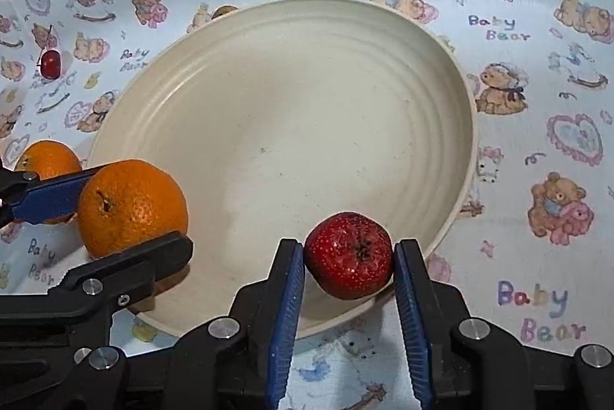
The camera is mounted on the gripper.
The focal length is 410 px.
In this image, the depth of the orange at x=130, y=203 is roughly 14.0 cm.
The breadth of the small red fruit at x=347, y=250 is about 2.6 cm.
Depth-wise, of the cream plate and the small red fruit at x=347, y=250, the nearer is the small red fruit.
